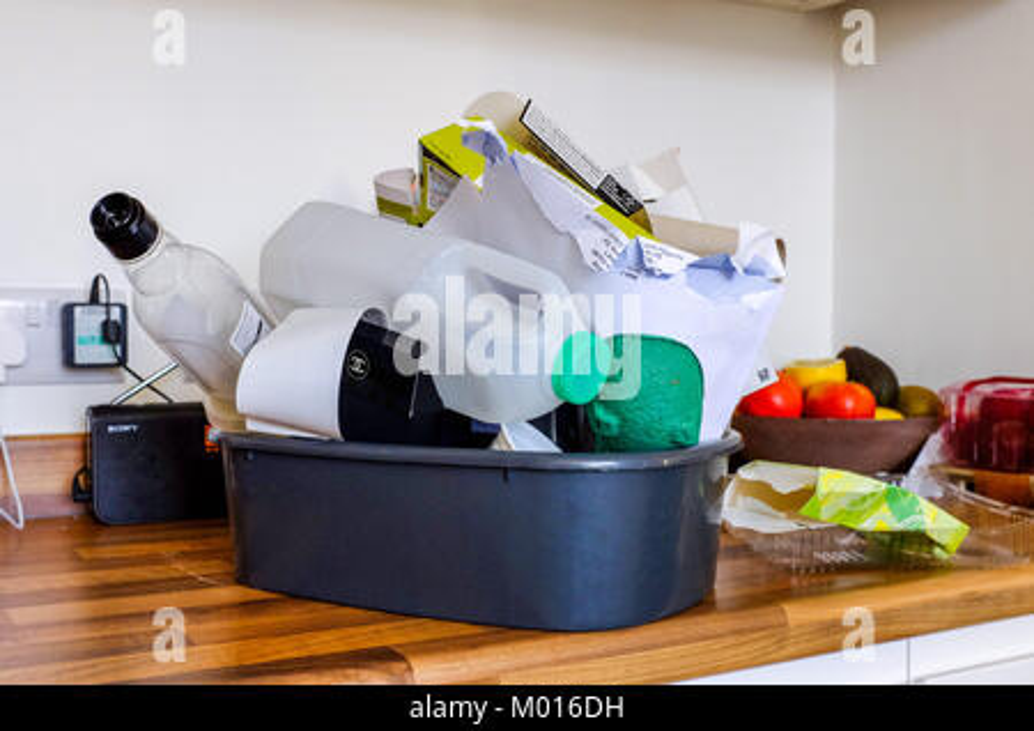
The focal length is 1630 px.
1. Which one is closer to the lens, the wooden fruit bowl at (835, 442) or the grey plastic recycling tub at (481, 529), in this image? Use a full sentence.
Out of the wooden fruit bowl at (835, 442) and the grey plastic recycling tub at (481, 529), closest to the camera is the grey plastic recycling tub.
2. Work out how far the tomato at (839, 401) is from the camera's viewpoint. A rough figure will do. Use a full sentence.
The distance from the camera to the tomato at (839, 401) is 154 cm.
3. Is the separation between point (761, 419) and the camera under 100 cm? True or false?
false
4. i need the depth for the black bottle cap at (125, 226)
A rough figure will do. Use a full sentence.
From the lens, the black bottle cap at (125, 226) is about 110 cm away.
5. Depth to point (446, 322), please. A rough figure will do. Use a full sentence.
The distance between the lens and point (446, 322) is 103 cm.
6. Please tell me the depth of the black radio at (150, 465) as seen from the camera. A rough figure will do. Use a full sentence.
The photo places the black radio at (150, 465) at a depth of 142 cm.
